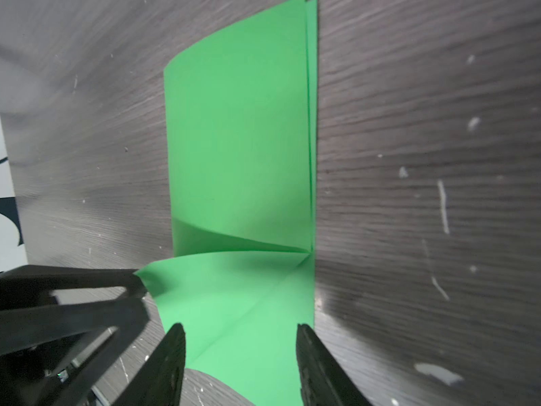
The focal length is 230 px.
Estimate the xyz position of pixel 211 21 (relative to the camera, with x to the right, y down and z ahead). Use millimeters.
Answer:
(-32, -90, 117)

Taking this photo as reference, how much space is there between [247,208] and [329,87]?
6.3cm

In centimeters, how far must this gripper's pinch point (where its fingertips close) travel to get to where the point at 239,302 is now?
3.4

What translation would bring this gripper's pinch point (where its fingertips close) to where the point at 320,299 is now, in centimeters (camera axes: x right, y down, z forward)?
(3.6, -1.0, 1.5)

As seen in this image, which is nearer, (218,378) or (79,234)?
(218,378)

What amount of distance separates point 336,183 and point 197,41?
106mm

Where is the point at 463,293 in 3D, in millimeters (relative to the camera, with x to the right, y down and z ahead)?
(62, 28, 83)

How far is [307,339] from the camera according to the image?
81mm

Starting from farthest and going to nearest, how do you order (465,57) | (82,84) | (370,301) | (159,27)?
(82,84)
(159,27)
(370,301)
(465,57)

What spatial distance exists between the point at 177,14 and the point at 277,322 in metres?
0.17

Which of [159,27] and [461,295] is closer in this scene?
[461,295]

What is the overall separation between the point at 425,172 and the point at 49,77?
379 millimetres

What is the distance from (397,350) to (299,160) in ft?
0.26

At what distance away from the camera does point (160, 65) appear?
0.463 ft

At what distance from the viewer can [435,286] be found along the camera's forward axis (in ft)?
0.28

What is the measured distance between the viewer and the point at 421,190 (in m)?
0.08

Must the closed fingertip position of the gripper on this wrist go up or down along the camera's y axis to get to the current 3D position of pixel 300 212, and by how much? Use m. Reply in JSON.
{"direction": "up", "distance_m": 0.047}

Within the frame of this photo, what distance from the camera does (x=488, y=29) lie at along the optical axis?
0.07 meters

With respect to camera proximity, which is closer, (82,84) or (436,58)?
(436,58)

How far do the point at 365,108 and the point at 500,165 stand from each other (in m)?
0.04

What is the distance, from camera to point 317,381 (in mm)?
70

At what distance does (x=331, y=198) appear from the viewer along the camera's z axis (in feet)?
0.33

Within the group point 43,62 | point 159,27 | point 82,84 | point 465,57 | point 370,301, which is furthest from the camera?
point 43,62

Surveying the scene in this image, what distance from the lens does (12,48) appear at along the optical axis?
0.30 meters

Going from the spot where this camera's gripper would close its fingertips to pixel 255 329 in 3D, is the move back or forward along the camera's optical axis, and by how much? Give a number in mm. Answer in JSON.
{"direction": "forward", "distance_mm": 34}

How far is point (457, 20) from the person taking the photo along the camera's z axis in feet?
0.25

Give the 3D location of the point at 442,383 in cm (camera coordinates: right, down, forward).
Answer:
(6.0, 6.0, 8.9)
